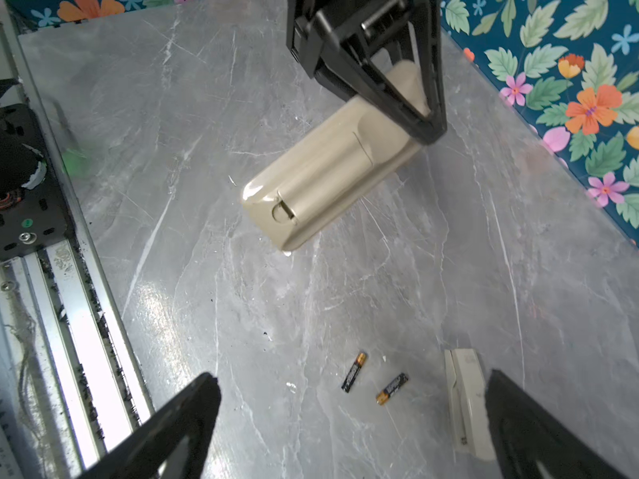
For the point at 366,169 versus the batteries seen at 354,372, the deeper object is the batteries seen at 354,372.
In the comparison between the point at 482,179 and the point at 155,388, the closer to the camera is the point at 155,388.
The distance separating the batteries seen at 354,372 and the point at 155,388 is roughly 21 cm.
Along the camera's viewing axis, the point at 424,30 is 13 cm out.
The Euclidean distance from the point at 579,293 to the point at 636,308 measures 10 cm.
From where the picture was taken, the point at 631,435 is about 31 cm away.
The distance between the camera and the point at 636,308 comes out to 37 cm.
